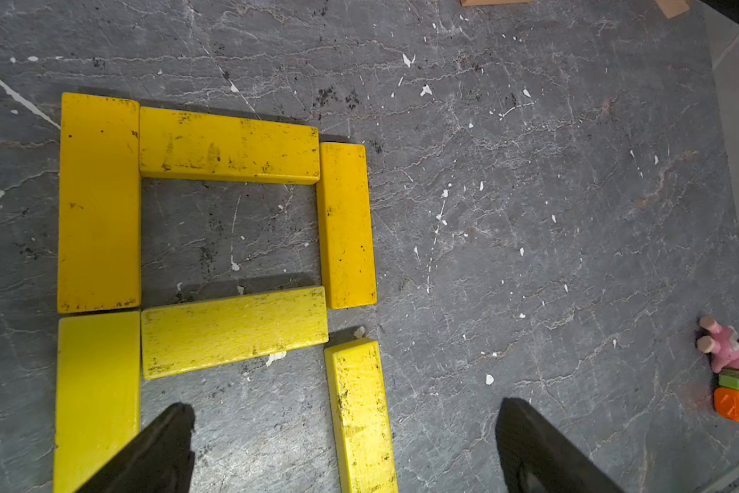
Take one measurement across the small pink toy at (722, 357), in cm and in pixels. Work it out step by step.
Physical size ≈ 4.7 cm
Opposite edges: (713, 371), (738, 335)
Size in the image = √((738 − 713)² + (371 − 335)²) = 44 px
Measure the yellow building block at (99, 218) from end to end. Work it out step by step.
Physical size ≈ 8.9 cm
Opposite edges: (99, 96), (99, 309)
Size in the image = 309 − 96 = 213 px
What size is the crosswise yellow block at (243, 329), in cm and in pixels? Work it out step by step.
Physical size ≈ 8.8 cm
Opposite edges: (142, 344), (326, 317)
Size in the image = √((326 − 142)² + (344 − 317)²) = 186 px
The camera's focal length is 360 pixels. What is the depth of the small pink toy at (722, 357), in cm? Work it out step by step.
Depth = focal length × physical size / size in the image = 360 × 4.7 / 44 = 38.5 cm
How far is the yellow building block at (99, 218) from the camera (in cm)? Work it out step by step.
Depth = focal length × physical size / size in the image = 360 × 8.9 / 213 = 15.0 cm
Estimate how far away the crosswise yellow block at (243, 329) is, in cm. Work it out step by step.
Depth = focal length × physical size / size in the image = 360 × 8.8 / 186 = 17.0 cm
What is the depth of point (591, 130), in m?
0.350
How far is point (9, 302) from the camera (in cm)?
15.2
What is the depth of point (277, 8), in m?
0.221
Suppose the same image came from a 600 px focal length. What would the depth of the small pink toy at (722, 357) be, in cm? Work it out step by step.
Depth = focal length × physical size / size in the image = 600 × 4.7 / 44 = 64.1 cm
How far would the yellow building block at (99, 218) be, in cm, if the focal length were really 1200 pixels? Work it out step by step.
Depth = focal length × physical size / size in the image = 1200 × 8.9 / 213 = 50.1 cm
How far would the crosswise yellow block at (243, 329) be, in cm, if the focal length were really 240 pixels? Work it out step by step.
Depth = focal length × physical size / size in the image = 240 × 8.8 / 186 = 11.4 cm
